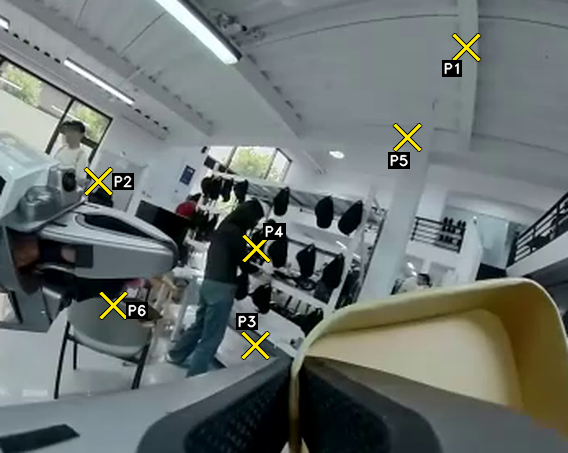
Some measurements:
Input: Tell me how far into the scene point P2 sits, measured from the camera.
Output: 4.55 meters
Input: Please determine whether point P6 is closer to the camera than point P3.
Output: yes
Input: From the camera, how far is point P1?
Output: 1.13 meters
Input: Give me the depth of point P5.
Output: 2.31 meters
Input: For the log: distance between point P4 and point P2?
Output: 4.49 meters
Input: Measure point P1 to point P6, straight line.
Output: 2.48 meters
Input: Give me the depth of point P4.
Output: 2.18 meters
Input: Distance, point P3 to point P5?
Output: 2.75 meters
